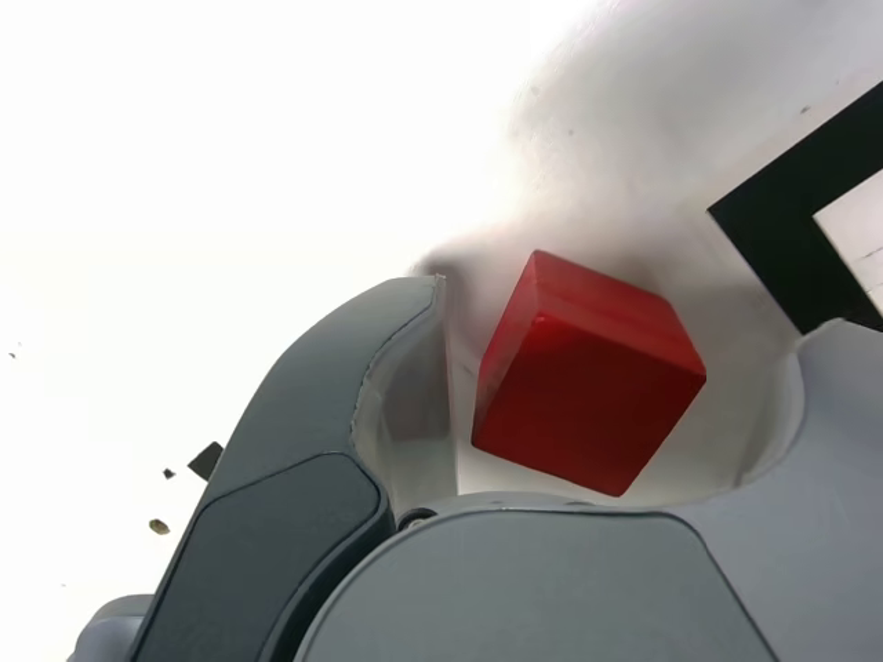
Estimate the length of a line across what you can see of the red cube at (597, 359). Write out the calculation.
Physical size ≈ 5.2 cm
Endpoints: (553, 474), (626, 285)
Size in pixels = √((626 - 553)² + (474 - 285)²) = 203 px
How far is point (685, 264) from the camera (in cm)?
14.3
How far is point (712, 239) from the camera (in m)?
0.138
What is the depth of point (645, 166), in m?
0.132
